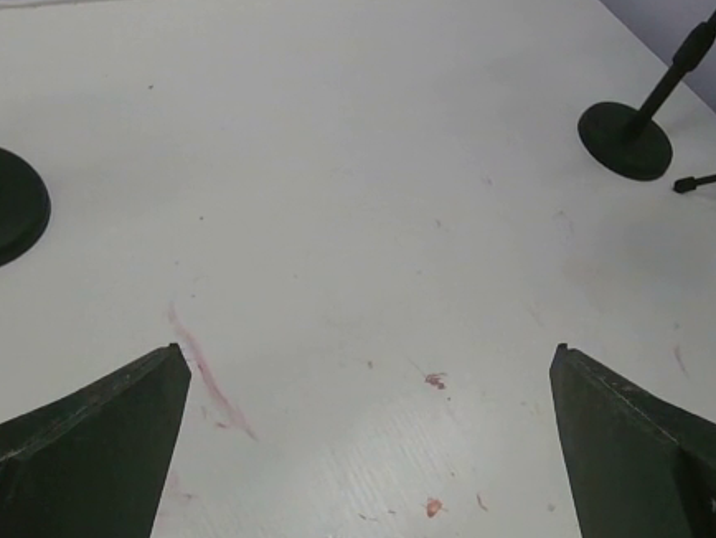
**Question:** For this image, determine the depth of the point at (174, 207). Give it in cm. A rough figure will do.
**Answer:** 50

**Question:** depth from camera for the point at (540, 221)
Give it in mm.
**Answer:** 595

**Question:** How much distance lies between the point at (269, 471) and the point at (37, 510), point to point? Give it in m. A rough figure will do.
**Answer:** 0.33

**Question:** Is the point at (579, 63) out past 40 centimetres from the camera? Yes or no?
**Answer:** Yes.

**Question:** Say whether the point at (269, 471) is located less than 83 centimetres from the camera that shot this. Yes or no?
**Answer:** Yes.

